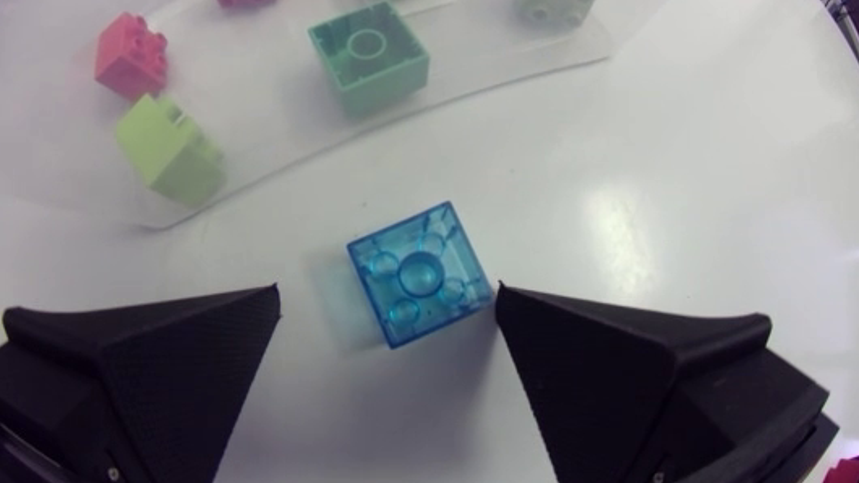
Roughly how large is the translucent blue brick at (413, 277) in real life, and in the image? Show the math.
Actual size ≈ 3.1 cm
Endpoints: (369, 297), (473, 251)
Size in the image = √((473 − 369)² + (297 − 251)²) = 114 px
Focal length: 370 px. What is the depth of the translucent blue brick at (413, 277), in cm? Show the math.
Depth = focal length × actual size / size in the image = 370 × 3.1 / 114 = 10.1 cm
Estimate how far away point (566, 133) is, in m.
0.130
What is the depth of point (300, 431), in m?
0.105
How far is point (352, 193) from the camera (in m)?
0.127
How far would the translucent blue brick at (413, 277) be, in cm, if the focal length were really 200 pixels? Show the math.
Depth = focal length × actual size / size in the image = 200 × 3.1 / 114 = 5.4 cm
